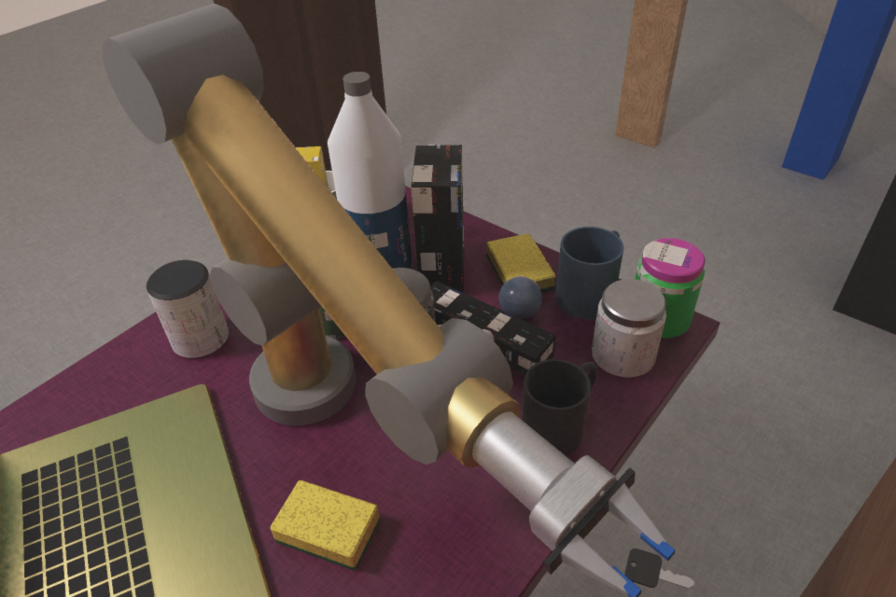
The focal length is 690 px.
[request] is point x=573, y=417 further away than 40 centimeters from cam
Write 1 for yes and 0 for no.
[reply] 1
[request] The mug at x=558, y=392 and the box at x=439, y=214: distance in centimetres? Leave out the unit.
[reply] 26.7
[request] For my depth test, please say which of point x=503, y=433 and the mug at x=558, y=392 is the farther object.
[reply] mug at x=558, y=392
[request] How far away does the can at x=188, y=308 sit from the point where this was shot in centimetres? Leave out the unit.
[reply] 83.5
[request] What distance is the ball at x=520, y=297 from the camera at in centimetres? Leave out the unit.
[reply] 88.9
